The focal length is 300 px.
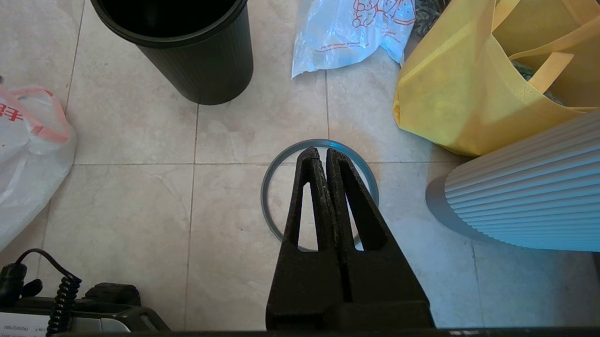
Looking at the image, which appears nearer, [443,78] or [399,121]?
[443,78]

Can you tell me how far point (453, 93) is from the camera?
54.2cm

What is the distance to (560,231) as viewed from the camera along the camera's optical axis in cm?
39.0

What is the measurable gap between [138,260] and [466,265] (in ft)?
2.30

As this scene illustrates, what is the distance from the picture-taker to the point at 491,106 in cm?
44.5

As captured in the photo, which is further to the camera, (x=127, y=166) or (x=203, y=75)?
(x=127, y=166)

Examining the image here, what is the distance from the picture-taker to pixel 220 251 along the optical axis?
634 millimetres

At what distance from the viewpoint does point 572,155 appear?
311mm

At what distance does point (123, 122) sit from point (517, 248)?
0.94 metres

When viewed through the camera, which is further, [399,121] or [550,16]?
[399,121]

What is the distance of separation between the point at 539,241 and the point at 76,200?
34.46 inches

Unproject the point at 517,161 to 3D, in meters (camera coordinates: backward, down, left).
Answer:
(-0.392, -0.010, -0.290)

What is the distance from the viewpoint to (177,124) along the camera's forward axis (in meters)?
0.69

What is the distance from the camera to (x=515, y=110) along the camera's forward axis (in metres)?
0.41

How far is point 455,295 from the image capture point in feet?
2.06

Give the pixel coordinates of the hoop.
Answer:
(265, 196)

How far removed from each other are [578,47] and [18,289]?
89.2 centimetres

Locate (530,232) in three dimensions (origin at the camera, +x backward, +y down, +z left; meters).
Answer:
(-0.440, 0.095, -0.347)
